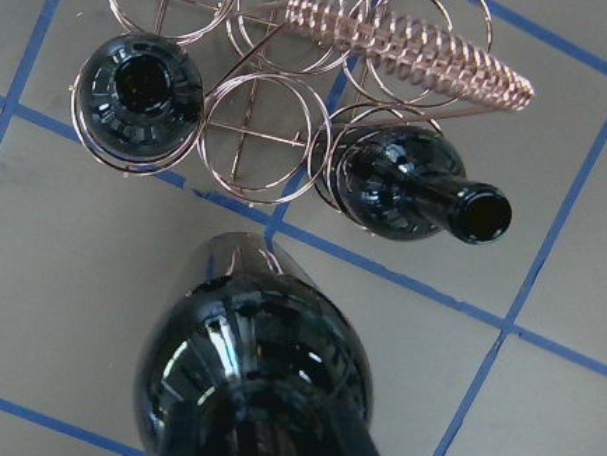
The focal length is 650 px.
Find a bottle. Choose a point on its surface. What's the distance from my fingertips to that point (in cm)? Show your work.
Where the fingertips would meet: at (260, 441), depth ≈ 16.0 cm
Bottle: at (399, 182), depth ≈ 36.8 cm
Ahead = object depth - fingertip depth = 36.8 - 16.0 = 20.8 cm
Right of the fingertips ≈ 9.3 cm
Down from the fingertips ≈ -6.9 cm
Total distance = √(ahead² + right² + down²) = √(20.8² + 9.3² + (-6.9)²) = 23.8 cm
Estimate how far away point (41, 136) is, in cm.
52.4
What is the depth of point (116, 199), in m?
0.54
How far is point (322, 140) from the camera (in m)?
0.48
